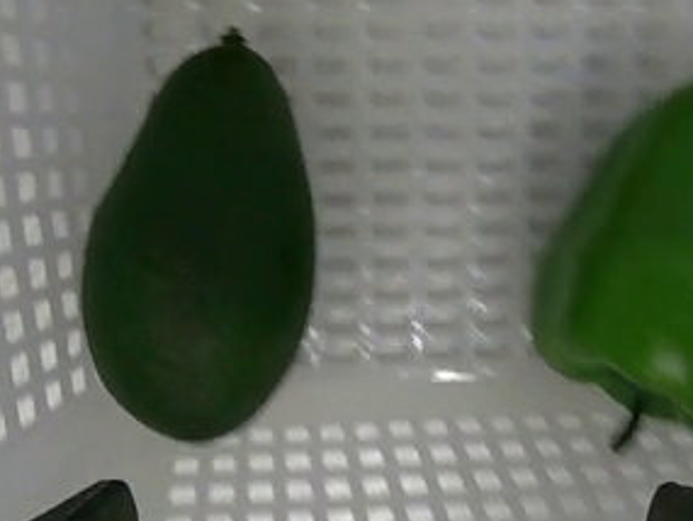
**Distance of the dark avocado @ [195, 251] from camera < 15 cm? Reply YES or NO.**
NO

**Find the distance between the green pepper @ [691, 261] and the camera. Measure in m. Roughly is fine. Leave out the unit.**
0.23

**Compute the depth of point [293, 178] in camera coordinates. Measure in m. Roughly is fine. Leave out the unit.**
0.24

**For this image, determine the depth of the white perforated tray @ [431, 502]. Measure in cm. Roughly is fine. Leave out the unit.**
25

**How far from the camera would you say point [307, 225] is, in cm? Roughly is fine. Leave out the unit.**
25

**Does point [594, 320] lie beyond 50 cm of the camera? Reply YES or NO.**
NO

